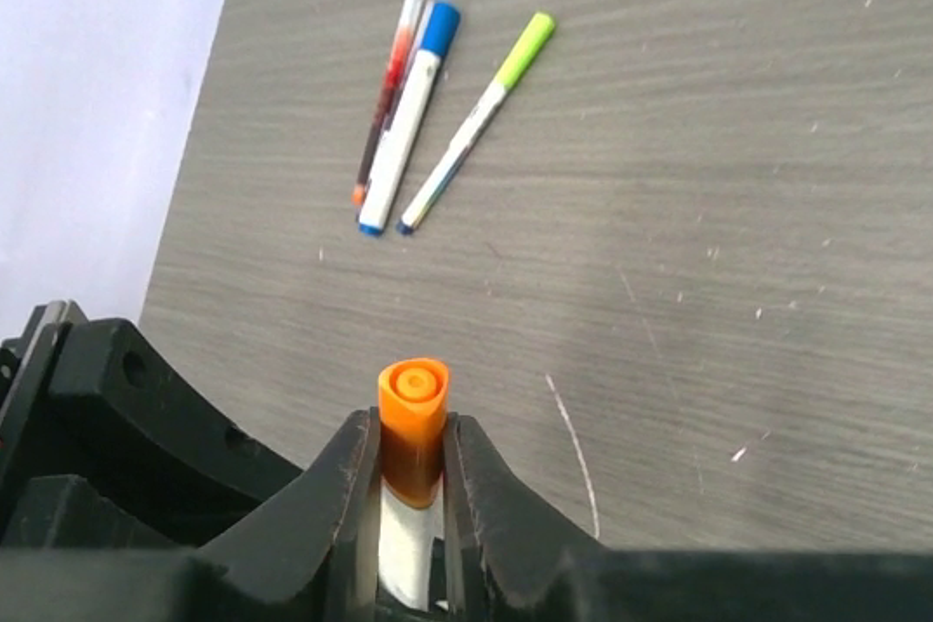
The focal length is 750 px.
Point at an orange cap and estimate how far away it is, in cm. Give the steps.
Position in the image: (416, 377)
Edges: (381, 433), (442, 433)
Size in pixels = 442 - 381 = 61 px
Real size ≈ 1.1 cm
Depth = focal length × real size / size in pixels = 750 × 1.1 / 61 = 13.5 cm
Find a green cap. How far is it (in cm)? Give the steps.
Position in the image: (539, 30)
Edges: (502, 85), (548, 16)
Size in pixels = √((548 - 502)² + (85 - 16)²) = 83 px
Real size ≈ 4.2 cm
Depth = focal length × real size / size in pixels = 750 × 4.2 / 83 = 38.0 cm
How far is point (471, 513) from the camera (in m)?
0.09
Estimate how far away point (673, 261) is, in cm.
33.1
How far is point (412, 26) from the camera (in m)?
0.47
